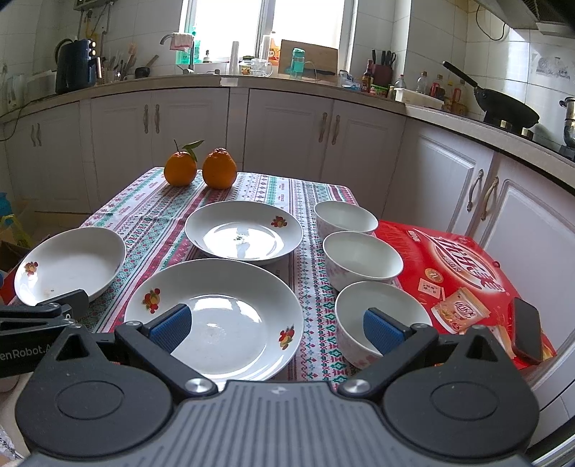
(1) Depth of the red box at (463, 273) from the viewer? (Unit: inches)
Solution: ~17.5 inches
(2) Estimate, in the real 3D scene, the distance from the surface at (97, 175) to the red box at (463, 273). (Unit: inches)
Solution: ~63.8 inches
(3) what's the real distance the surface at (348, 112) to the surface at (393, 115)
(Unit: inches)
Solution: ~9.0 inches
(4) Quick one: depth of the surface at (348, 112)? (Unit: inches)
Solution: ~42.9 inches
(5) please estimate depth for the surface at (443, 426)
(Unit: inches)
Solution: ~1.4 inches
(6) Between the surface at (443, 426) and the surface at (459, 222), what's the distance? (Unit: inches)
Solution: ~36.1 inches
